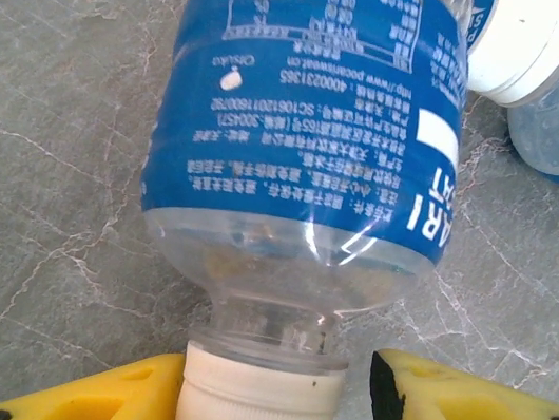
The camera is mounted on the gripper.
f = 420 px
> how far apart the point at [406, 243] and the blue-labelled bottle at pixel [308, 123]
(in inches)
0.9 in.
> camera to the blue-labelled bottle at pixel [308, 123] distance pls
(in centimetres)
6.1 cm.
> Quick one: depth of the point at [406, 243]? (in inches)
2.6 in.
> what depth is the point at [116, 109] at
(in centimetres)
11.6 cm.
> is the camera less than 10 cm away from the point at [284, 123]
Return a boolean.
True
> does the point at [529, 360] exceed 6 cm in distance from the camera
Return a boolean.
True
